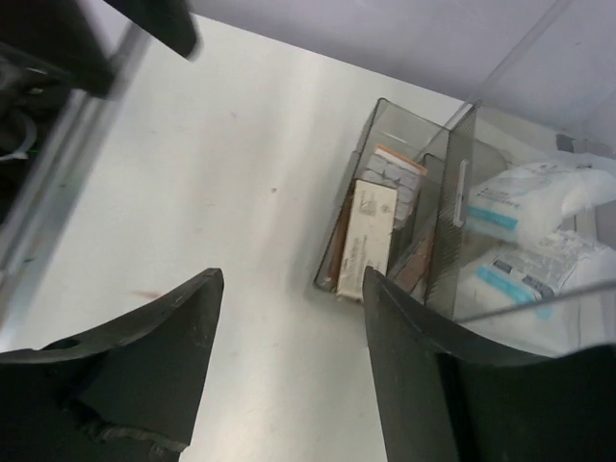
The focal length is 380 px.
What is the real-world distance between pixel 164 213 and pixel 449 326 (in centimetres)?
40.4

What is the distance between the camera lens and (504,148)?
1.278 feet

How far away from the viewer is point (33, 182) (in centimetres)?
40.6

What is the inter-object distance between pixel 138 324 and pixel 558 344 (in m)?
0.32

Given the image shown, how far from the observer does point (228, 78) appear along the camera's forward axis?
53.3cm

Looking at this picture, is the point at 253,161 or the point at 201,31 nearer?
the point at 253,161

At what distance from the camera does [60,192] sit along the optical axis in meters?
0.42

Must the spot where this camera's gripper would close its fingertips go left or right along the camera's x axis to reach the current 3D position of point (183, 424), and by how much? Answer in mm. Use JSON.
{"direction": "left", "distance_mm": 29}

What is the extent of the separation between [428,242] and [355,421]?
0.21m

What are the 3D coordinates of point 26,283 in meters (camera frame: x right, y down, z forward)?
(-0.284, 0.047, 0.376)

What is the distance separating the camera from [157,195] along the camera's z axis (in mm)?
442

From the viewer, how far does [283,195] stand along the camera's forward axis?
18.99 inches

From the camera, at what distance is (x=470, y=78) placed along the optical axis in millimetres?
606

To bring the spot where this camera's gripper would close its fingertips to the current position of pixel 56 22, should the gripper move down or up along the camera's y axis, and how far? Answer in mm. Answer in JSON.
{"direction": "up", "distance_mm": 98}

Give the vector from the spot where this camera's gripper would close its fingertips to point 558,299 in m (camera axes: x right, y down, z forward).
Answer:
(0.207, 0.034, 0.149)

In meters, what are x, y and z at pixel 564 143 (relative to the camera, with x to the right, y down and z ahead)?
(0.265, -0.096, 0.386)

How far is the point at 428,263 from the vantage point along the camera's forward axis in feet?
1.27

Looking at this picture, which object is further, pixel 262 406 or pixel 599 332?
pixel 262 406

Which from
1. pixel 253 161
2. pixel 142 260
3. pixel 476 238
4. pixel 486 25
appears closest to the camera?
pixel 476 238

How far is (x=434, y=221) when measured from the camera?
0.42 metres

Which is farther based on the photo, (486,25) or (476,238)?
(486,25)

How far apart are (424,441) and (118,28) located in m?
0.62

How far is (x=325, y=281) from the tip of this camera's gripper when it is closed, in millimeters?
234

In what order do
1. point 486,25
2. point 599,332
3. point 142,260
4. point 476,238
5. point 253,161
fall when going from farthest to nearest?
point 486,25 → point 253,161 → point 142,260 → point 476,238 → point 599,332

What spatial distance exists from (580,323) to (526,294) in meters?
0.05

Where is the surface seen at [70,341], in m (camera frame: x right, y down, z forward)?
(-0.050, 0.022, 0.079)

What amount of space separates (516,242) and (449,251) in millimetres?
56
